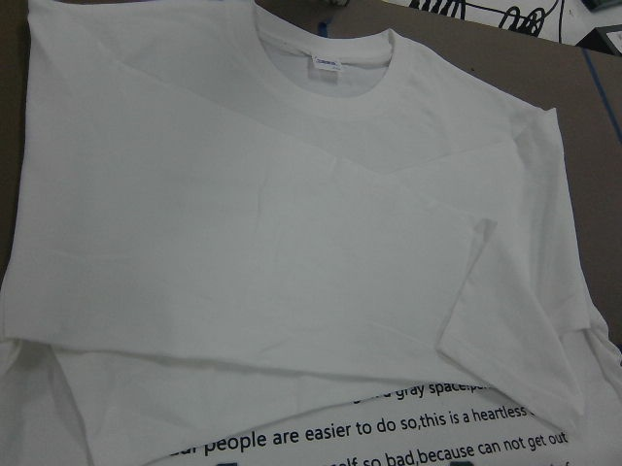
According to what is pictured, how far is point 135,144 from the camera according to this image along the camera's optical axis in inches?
13.24

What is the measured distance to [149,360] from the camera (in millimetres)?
281

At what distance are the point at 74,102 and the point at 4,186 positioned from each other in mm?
81

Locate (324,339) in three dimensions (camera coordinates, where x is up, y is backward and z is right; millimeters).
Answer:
(-75, -326, 9)

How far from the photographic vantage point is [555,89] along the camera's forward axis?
562 mm

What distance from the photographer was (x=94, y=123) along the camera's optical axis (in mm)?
331

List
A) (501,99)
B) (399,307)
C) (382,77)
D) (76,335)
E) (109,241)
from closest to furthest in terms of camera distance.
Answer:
1. (76,335)
2. (109,241)
3. (399,307)
4. (382,77)
5. (501,99)

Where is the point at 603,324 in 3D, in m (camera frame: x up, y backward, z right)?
(-0.084, -0.426, 0.276)

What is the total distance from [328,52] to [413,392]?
0.319 metres

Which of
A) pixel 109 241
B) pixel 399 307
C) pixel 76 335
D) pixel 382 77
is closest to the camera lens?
pixel 76 335

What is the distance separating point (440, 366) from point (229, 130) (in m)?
0.251

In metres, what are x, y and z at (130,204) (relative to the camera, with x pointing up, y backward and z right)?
(0.022, -0.317, -0.127)

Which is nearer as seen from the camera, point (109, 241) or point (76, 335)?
point (76, 335)

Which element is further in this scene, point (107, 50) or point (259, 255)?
point (107, 50)

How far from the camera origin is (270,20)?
0.431 metres

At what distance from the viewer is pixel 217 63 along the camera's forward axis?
39.2 cm

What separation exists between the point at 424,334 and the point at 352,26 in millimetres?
320

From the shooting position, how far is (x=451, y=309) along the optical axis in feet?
1.227

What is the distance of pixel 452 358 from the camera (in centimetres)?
35.5

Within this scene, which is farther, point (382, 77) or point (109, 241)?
point (382, 77)

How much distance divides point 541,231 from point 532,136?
0.120m

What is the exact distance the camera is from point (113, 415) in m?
0.263

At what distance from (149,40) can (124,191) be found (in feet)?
0.474
